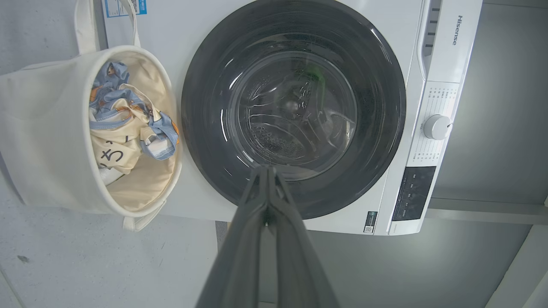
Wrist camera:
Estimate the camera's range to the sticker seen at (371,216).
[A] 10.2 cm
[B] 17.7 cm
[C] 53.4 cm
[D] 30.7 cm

C

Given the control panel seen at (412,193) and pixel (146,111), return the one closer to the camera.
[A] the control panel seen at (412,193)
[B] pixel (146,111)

B

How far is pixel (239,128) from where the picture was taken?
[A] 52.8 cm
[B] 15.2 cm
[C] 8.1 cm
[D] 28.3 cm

A

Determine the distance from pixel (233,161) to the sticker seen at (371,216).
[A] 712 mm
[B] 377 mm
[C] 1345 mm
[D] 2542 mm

B

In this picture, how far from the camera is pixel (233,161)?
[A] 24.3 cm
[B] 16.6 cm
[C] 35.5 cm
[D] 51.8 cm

D

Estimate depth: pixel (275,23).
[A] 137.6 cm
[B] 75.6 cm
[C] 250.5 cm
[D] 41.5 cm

D

